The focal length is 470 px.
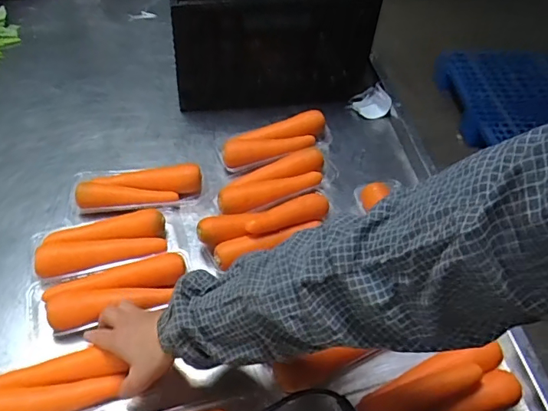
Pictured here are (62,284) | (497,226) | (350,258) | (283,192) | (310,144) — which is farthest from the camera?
(310,144)

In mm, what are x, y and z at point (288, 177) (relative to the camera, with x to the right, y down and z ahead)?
(24, -51, 836)

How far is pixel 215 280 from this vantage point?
0.535 m

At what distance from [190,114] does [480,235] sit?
2.543 ft

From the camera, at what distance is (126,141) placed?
90.5cm

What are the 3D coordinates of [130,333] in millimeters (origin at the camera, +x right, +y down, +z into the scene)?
(-174, 154, 557)

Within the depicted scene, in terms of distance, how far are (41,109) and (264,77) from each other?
48.5cm

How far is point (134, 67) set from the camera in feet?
3.581

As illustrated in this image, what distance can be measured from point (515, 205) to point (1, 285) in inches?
26.58

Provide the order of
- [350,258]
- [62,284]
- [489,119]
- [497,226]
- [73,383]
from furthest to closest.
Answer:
[489,119] → [62,284] → [73,383] → [350,258] → [497,226]

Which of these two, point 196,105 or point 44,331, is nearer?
point 44,331

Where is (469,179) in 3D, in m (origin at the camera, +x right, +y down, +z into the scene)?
(0.136, -0.019, 0.346)

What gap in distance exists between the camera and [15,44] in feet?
3.615

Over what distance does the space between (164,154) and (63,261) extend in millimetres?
305

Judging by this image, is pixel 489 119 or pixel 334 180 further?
pixel 489 119

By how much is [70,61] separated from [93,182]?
1.500ft

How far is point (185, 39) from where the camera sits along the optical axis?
2.885 feet

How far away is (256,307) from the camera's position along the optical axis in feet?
1.488

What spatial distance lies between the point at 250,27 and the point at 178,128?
0.248 metres

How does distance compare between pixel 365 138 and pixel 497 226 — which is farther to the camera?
pixel 365 138

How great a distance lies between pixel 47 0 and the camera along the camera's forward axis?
4.083 ft

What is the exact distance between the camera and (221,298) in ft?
1.602

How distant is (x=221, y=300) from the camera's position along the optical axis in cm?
48.5
